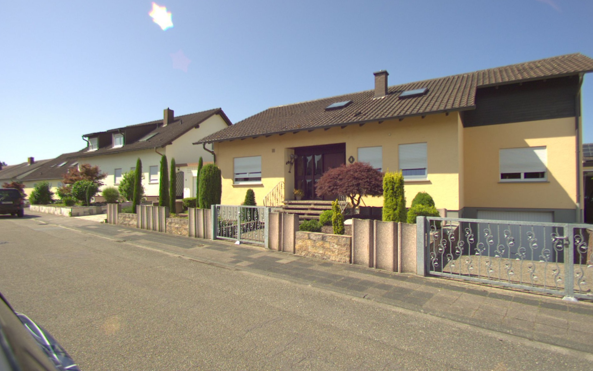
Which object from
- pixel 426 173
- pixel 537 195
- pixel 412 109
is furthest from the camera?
pixel 537 195

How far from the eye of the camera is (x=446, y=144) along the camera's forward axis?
10.5 metres

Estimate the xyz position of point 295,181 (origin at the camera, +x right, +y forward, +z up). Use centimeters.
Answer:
(-4, 1460, 18)

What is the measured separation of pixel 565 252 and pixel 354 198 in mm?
7645

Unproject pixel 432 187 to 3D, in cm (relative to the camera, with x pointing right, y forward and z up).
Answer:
(465, 1071, -5)

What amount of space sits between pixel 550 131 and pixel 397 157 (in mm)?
5734

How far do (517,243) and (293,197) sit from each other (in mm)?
9010

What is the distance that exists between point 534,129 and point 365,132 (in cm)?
628

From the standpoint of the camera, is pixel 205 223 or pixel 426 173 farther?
pixel 426 173

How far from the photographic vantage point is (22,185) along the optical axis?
4441cm

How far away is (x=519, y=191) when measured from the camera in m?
12.0

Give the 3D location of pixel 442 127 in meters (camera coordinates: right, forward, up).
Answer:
(4.90, 10.57, 1.89)

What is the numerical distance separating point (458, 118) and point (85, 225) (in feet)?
51.0

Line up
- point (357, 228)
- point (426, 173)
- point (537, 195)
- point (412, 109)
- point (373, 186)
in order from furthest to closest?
point (537, 195), point (426, 173), point (412, 109), point (373, 186), point (357, 228)

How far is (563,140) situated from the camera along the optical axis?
11.4m

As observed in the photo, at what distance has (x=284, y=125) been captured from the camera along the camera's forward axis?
13.1m

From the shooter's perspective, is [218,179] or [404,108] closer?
[404,108]

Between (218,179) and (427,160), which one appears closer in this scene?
(427,160)

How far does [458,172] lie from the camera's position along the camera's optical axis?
33.9 ft

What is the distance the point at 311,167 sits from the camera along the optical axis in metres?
14.1

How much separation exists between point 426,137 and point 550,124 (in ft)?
16.1

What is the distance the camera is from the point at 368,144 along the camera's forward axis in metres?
11.9

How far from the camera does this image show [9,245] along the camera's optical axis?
8.44 meters
